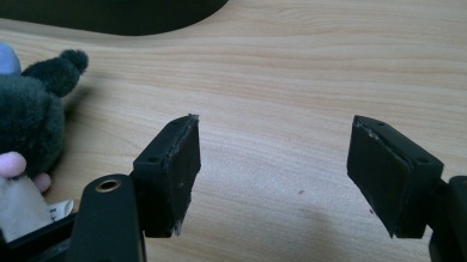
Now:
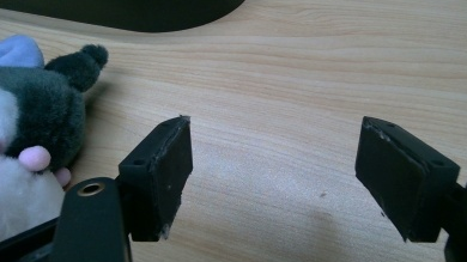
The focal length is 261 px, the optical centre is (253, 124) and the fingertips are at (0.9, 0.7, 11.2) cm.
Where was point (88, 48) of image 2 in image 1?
[67, 53]
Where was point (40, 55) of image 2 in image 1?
[16, 61]
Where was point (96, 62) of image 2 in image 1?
[75, 67]
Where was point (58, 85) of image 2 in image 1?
[33, 91]
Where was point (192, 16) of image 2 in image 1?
[174, 18]
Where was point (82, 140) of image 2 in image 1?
[61, 145]
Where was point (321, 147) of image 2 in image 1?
[300, 145]
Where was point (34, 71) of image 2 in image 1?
[8, 77]
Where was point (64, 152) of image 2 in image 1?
[41, 157]
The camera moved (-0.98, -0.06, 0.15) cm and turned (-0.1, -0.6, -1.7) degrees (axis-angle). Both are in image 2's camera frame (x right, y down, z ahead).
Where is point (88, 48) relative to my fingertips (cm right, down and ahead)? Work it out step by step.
Match in image 1: (67, 53)
Lens distortion: small
Without the rotation = (67, 53) rotated by (0.1, 0.6, 1.7) degrees = (73, 48)
Disparity in x = 73 - 88 = -15 px
Pixels from centre = 73 - 253 = -180 px
Depth = (focal length · move right - pixels from centre · move ahead) / disparity = (261 · (-0.98) - (-180) · 0.15) / (-15) = (-255.78 - (-27)) / (-15) = -228.78 / (-15) = 15.3 cm
Right of the camera = (x - centre x) · depth / focal length = (88 - 253) · 15.3 / 261 = -9.7 cm
Down from the camera = (y - centre y) · depth / focal length = (48 - 124) · 15.3 / 261 = -4.5 cm
From the fingertips = (right, down, depth) - fingertips = (-9.7, -4.5, 15.3) - (0.9, 0.7, 11.2) = (-10.6, -5.2, 4.1) cm
Between the fingers? no
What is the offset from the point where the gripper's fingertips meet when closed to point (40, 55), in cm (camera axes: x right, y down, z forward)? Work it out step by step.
Match in image 1: (16, 61)
Lens distortion: small
Without the rotation = (16, 61) rotated by (0.1, 0.6, 1.7) degrees = (23, 54)
Disparity in x = 23 - 40 = -17 px
Pixels from centre = 23 - 253 = -230 px
Depth = (focal length · move right - pixels from centre · move ahead) / disparity = (261 · (-0.98) - (-230) · 0.15) / (-17) = (-255.78 - (-34.5)) / (-17) = -221.28 / (-17) = 13.0 cm
Right of the camera = (x - centre x) · depth / focal length = (40 - 253) · 13.0 / 261 = -10.6 cm
Down from the camera = (y - centre y) · depth / focal length = (55 - 124) · 13.0 / 261 = -3.4 cm
From the fingertips = (right, down, depth) - fingertips = (-10.6, -3.4, 13.0) - (0.9, 0.7, 11.2) = (-11.5, -4.1, 1.8) cm
Between the fingers? no
